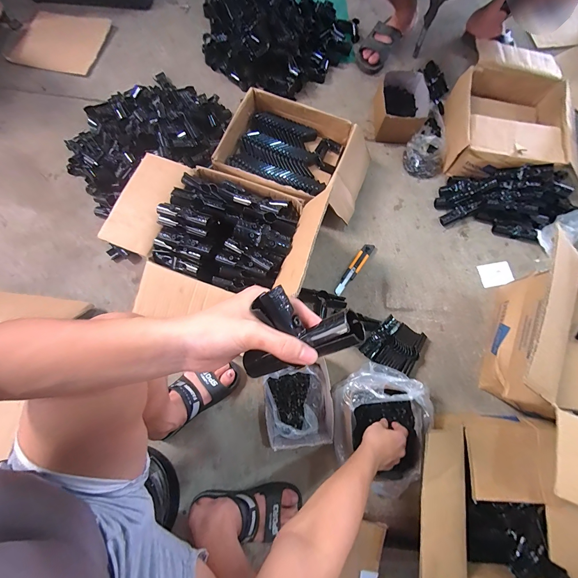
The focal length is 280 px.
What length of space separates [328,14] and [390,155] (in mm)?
601

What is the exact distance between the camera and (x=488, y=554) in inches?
22.87

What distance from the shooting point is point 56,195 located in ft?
2.836

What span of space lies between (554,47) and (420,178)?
83.4 cm

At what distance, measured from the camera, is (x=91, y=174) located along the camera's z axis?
844mm

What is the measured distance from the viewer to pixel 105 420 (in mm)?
343

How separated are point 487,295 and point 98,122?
4.223 feet

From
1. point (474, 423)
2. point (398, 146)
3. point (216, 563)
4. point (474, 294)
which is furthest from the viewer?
point (398, 146)

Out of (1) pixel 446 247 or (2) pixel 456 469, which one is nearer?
(2) pixel 456 469

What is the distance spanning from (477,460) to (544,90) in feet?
3.559

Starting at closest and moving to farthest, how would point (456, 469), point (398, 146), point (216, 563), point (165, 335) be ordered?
point (165, 335), point (216, 563), point (456, 469), point (398, 146)

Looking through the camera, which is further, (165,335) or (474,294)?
(474,294)

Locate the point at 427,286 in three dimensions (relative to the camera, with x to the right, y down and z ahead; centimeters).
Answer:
(40.2, -0.7, 81.1)

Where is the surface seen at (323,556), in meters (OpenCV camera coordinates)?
(0.042, 0.321, 0.338)

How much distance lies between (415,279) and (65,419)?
0.823m

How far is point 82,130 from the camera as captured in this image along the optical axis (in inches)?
34.07

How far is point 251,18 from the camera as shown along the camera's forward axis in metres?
0.925

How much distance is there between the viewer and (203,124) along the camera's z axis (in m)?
0.878

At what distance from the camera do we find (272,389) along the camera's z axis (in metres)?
0.706

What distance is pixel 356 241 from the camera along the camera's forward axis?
85.4 centimetres

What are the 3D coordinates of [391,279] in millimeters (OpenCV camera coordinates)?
(299, -27, 823)

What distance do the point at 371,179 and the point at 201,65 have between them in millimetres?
746
